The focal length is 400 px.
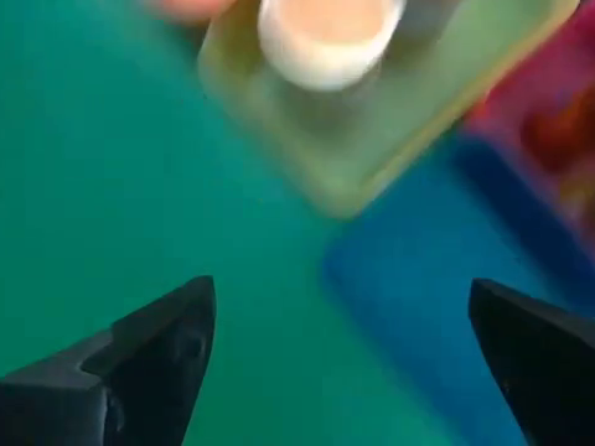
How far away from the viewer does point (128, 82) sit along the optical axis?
0.957 feet

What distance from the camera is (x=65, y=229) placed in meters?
0.295

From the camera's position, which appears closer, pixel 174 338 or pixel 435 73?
pixel 174 338

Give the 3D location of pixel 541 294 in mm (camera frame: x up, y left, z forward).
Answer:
(-49, -169, 271)

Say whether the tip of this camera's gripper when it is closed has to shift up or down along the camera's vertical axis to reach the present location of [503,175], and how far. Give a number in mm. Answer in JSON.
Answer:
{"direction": "up", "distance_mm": 46}

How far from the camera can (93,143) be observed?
29.3cm

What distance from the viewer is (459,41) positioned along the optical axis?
0.271 metres

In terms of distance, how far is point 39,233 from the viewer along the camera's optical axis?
0.296 meters

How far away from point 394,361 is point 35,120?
0.312 metres

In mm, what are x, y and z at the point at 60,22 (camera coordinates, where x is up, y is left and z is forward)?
(145, 172, 294)

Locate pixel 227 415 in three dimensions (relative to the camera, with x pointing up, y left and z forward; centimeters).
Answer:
(-14.0, 5.1, 29.0)

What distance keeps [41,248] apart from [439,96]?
1.000 feet

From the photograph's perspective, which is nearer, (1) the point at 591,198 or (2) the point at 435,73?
(1) the point at 591,198

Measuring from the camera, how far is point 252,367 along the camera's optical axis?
11.36 inches

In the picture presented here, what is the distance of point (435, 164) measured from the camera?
27.2 cm

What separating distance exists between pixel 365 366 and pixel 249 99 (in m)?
0.206

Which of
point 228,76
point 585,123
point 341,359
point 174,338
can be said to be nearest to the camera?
point 174,338

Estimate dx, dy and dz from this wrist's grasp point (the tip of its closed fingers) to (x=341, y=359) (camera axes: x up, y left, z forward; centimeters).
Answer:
(-7.9, -1.8, 17.6)

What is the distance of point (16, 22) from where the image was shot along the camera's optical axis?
11.64 inches

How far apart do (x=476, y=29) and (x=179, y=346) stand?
28.6cm

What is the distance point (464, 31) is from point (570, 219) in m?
0.147

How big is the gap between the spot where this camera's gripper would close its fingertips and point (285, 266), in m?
0.179

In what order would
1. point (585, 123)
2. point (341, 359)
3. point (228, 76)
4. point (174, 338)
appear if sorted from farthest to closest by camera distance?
point (341, 359) → point (228, 76) → point (585, 123) → point (174, 338)

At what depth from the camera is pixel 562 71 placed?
25.3 centimetres

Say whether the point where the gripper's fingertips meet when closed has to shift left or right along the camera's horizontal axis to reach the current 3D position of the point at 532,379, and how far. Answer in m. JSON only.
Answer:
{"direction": "right", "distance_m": 0.034}

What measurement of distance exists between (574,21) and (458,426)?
10.57 inches

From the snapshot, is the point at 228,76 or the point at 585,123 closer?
the point at 585,123
